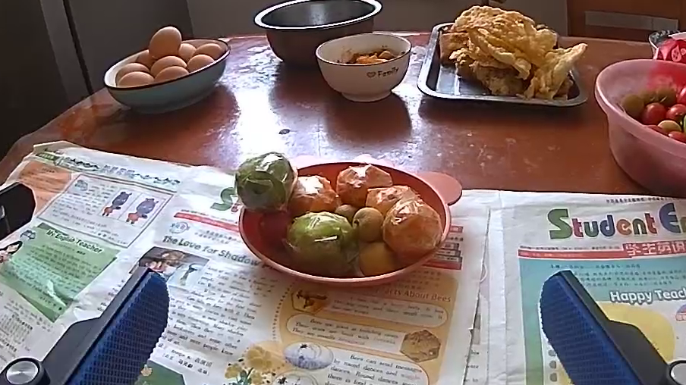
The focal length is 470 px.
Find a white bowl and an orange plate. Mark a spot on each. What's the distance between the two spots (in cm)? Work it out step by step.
White bowl: at (360, 82), depth ≈ 52.8 cm
Orange plate: at (272, 254), depth ≈ 33.0 cm
Offset across the image ≈ 16.5 cm
Depth offset = 52.8 - 33.0 = 19.8 cm
Total distance = √(offset across the image² + depth offset²) = √(16.5² + 19.8²) = 25.8 cm
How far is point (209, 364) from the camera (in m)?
0.259
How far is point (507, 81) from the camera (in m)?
0.531
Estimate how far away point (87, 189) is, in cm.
43.4
